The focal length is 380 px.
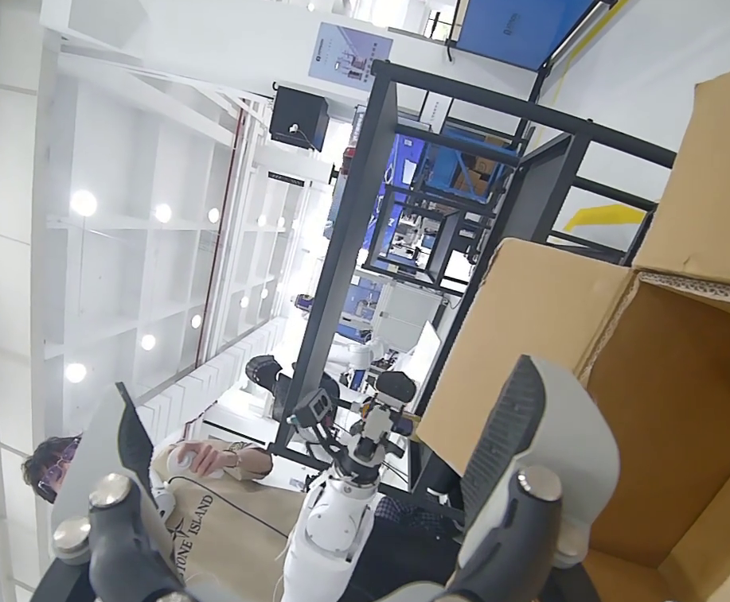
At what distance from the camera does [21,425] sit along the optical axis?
308.6 centimetres

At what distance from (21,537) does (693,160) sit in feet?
17.208

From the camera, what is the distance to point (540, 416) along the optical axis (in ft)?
0.255

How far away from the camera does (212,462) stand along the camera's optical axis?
945 mm

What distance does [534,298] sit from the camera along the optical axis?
32.2 centimetres

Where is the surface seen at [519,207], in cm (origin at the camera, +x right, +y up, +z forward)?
(32.3, 18.9, 85.9)

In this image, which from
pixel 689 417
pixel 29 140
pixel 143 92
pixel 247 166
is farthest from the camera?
pixel 247 166

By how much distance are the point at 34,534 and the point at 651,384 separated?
5.028 meters

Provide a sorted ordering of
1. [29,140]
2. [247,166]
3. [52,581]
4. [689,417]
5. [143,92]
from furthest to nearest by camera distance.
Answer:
1. [247,166]
2. [143,92]
3. [29,140]
4. [689,417]
5. [52,581]

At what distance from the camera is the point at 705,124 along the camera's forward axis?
23.9 centimetres

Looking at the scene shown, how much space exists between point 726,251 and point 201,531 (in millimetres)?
1035

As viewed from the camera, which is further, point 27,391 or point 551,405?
point 27,391

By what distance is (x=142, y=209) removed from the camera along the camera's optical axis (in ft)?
13.361

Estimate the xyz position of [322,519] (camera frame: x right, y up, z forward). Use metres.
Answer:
(-0.063, -0.321, 0.522)

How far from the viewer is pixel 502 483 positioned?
0.239 ft

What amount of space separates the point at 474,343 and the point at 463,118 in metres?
3.174

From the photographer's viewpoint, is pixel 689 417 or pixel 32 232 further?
pixel 32 232

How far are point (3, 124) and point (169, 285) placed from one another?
2.330m

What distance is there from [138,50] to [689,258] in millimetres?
4084

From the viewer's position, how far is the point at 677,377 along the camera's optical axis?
0.286 m

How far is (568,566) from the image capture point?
72 millimetres

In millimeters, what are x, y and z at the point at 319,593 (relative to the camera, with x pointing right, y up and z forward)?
(-67, -436, 517)
